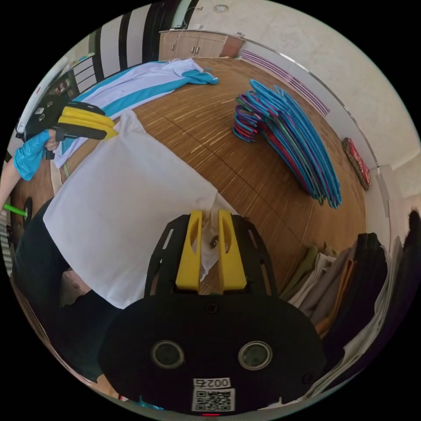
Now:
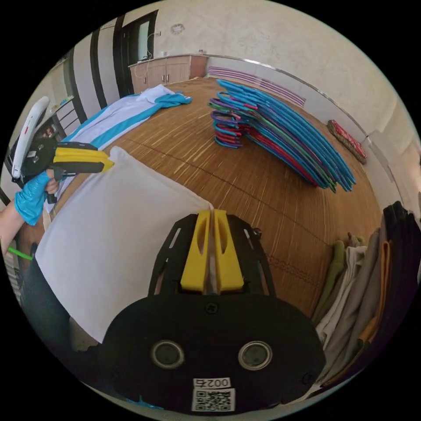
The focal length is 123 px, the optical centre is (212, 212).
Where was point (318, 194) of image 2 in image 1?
[308, 201]
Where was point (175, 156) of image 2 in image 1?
[194, 136]
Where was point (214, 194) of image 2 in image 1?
[221, 180]
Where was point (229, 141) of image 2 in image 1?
[244, 135]
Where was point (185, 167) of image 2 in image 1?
[201, 149]
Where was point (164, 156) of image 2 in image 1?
[184, 134]
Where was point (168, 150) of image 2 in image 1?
[189, 129]
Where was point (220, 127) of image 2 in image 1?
[240, 121]
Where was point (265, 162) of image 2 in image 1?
[271, 161]
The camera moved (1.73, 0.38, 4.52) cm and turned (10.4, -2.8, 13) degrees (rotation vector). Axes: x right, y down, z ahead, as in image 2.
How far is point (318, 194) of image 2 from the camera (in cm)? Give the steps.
Match in image 1: (308, 201)
Lens distortion: too large to triangulate
Depth ~ 26.9 cm
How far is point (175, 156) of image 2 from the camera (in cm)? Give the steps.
Match in image 1: (194, 136)
Lens distortion: too large to triangulate
Depth ~ 24.4 cm
